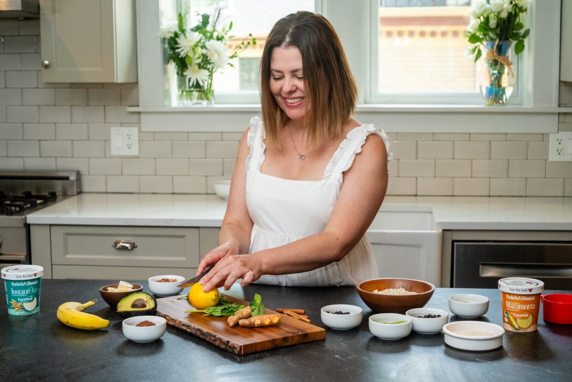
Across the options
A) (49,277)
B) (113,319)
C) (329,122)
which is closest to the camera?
(113,319)

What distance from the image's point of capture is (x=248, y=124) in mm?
3451

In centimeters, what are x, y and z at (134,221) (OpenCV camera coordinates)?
(-66, 13, 286)

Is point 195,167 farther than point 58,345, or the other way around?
point 195,167

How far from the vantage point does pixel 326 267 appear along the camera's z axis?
6.68 ft

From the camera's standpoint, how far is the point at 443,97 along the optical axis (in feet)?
11.6

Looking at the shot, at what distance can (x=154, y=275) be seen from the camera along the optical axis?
9.55ft

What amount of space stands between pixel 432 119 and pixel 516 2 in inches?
27.9

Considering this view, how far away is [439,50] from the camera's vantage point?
3.51 m

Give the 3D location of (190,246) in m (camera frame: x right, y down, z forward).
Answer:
(-0.42, 0.24, 2.86)

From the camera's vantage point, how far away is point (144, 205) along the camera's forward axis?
10.5ft

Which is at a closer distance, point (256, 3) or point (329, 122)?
point (329, 122)

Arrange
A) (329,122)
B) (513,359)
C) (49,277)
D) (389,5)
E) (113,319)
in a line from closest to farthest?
(513,359)
(113,319)
(329,122)
(49,277)
(389,5)

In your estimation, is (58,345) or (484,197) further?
(484,197)

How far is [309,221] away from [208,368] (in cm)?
83

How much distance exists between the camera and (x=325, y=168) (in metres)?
2.05

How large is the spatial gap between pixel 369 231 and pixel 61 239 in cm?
136

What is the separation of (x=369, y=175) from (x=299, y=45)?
0.45 meters

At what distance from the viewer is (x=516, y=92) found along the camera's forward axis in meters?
3.47

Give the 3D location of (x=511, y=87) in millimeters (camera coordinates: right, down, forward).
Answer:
(1152, -527, 3338)

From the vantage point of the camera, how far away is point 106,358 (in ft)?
4.40

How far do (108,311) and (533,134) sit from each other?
2489mm

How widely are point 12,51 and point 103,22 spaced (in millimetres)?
761
